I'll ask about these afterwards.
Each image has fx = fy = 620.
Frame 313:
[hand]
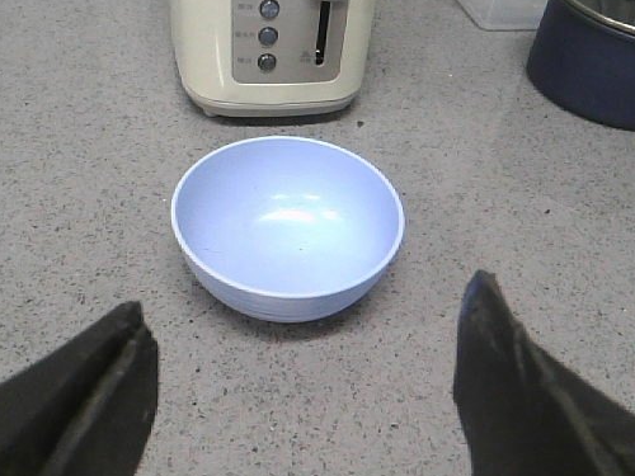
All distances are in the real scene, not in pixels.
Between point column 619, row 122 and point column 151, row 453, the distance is 46cm.
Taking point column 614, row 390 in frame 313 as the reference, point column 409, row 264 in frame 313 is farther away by 6cm.
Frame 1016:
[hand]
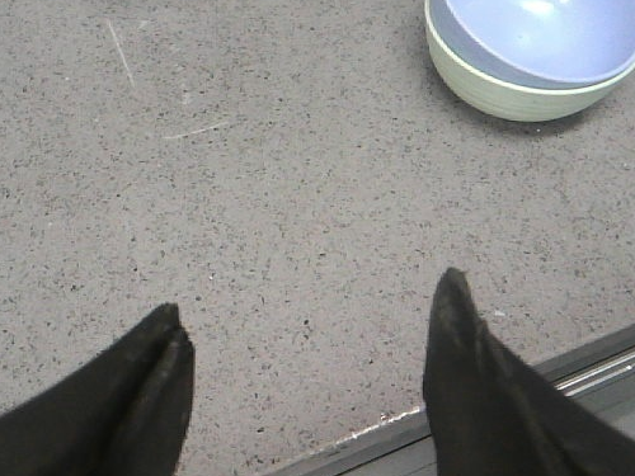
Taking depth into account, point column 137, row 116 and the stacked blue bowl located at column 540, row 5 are 28cm apart.
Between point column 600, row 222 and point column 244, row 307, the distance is 21cm.
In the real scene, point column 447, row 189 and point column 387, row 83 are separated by 9cm, point to point.
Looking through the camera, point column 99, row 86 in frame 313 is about 52cm away.
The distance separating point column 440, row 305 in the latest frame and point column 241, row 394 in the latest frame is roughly 22cm.
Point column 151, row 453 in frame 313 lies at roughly 31cm from the camera.
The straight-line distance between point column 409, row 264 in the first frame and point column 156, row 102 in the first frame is 26cm.
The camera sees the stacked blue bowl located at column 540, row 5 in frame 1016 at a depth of 43cm.
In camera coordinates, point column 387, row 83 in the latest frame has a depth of 42cm.
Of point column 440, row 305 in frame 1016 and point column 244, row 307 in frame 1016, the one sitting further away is point column 244, row 307 in frame 1016.
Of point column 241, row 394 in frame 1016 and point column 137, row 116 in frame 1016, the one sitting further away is point column 137, row 116 in frame 1016.
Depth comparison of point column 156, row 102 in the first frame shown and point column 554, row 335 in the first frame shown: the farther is point column 156, row 102 in the first frame shown.
